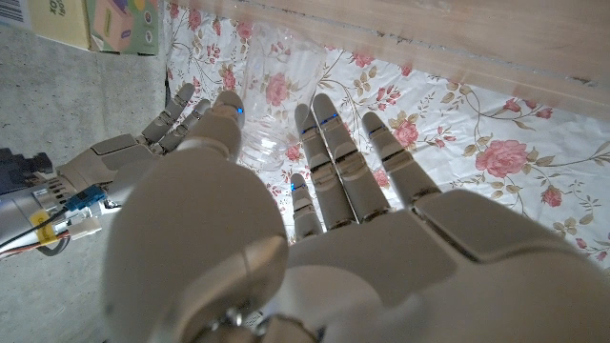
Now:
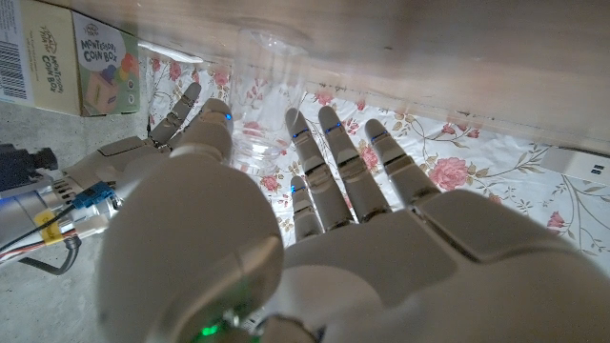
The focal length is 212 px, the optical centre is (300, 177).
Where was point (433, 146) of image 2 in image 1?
[488, 124]
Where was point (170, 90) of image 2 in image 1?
[189, 41]
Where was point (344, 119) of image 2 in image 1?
[383, 86]
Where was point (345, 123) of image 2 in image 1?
[384, 91]
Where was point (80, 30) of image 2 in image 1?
out of view
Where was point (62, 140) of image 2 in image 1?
[80, 89]
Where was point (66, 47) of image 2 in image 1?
out of view
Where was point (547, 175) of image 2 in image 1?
out of view
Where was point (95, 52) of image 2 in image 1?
out of view
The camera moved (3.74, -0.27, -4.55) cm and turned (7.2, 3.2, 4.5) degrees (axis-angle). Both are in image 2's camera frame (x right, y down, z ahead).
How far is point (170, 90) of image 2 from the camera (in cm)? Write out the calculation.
Same point in image 1: (189, 41)
Lens distortion: small, but non-square pixels can throw off triangulation
Estimated depth ≈ 80.1 cm
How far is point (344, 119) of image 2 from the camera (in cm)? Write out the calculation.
Same point in image 1: (383, 86)
Lens distortion: small, but non-square pixels can throw off triangulation
Estimated depth ≈ 60.1 cm
